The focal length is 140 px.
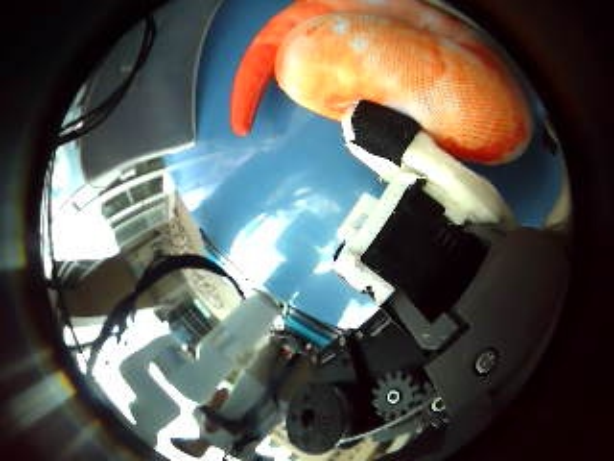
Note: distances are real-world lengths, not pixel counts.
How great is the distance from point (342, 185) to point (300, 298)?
0.15 metres

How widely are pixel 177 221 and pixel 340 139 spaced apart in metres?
4.70

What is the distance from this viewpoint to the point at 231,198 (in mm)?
151

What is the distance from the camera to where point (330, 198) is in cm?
9.3

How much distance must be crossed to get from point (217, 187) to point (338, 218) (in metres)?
0.15

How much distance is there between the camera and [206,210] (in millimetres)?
204

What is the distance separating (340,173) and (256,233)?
4.34 inches

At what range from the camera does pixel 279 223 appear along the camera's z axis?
128 mm

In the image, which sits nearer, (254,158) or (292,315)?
(254,158)

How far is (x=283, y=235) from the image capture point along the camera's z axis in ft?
0.43

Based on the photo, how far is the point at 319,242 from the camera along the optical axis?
11.4 centimetres

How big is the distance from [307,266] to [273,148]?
0.10m

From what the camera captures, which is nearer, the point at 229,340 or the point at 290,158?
the point at 290,158

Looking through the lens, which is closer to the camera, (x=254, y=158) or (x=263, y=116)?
(x=263, y=116)

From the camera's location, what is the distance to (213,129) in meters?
0.12

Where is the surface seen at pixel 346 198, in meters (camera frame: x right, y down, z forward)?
(0.025, -0.017, 0.088)

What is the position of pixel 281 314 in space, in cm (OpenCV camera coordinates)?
(-5.9, 20.9, 31.5)

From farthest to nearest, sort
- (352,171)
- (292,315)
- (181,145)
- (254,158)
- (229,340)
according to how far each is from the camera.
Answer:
(292,315) → (229,340) → (181,145) → (254,158) → (352,171)

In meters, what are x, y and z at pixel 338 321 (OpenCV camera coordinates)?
(0.040, 0.115, 0.155)

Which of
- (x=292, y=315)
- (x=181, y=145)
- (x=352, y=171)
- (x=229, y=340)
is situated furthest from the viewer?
(x=292, y=315)

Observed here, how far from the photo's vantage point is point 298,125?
0.265 ft

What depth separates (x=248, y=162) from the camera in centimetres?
11.4

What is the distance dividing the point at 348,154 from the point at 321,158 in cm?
1.7
